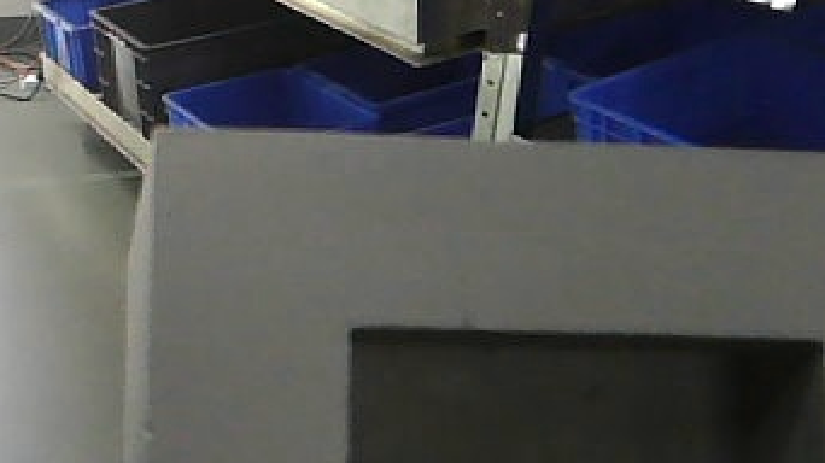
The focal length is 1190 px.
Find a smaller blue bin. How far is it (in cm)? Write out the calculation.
Position in the image: (276, 100)
Edges: (165, 98), (348, 98)
Span in the image = 348 - 165 = 183 px
Actual span ≈ 39.8 cm
Distance = focal length × actual span / span in the image = 1190 × 39.8 / 183 = 258.8 cm
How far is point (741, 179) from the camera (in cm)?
12.1
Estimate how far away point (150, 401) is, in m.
0.109
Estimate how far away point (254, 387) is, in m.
0.111
